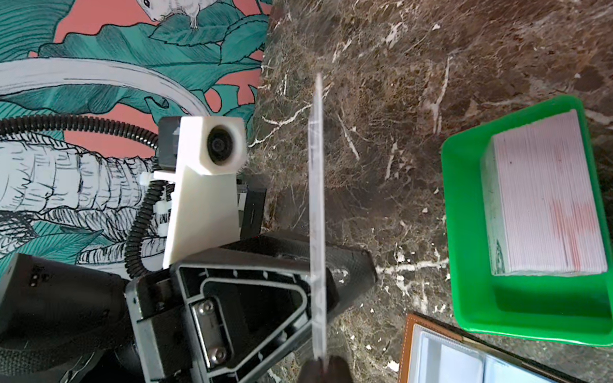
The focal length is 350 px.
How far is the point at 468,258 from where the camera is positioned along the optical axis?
0.251m

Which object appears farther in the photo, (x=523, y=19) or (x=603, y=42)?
(x=523, y=19)

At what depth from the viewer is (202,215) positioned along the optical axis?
0.671 ft

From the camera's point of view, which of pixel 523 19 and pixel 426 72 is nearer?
pixel 523 19

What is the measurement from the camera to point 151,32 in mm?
671

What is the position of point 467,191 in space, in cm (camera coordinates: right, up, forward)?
(12.3, 0.0, 26.1)

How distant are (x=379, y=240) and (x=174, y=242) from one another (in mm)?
229

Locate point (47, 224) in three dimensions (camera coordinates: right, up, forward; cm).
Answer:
(-42.9, -5.0, 59.9)

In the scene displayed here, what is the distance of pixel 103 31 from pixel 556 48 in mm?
688

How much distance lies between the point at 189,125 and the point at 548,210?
208mm

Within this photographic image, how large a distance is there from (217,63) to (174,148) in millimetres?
595

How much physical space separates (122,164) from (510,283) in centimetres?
64.3

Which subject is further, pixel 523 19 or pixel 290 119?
pixel 290 119

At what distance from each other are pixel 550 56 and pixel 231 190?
24.7cm

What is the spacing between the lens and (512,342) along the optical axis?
0.796 ft

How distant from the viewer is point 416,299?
1.046ft

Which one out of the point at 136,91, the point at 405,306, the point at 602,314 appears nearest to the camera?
the point at 602,314

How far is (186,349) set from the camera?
17.2 cm

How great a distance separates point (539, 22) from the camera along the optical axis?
256 millimetres

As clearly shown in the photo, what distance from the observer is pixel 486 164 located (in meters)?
0.248

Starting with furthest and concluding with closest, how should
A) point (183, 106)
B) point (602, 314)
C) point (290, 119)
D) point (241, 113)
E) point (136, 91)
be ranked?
point (241, 113), point (183, 106), point (136, 91), point (290, 119), point (602, 314)

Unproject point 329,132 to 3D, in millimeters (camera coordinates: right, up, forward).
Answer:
(33, 76, 479)

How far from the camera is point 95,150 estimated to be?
2.070 feet
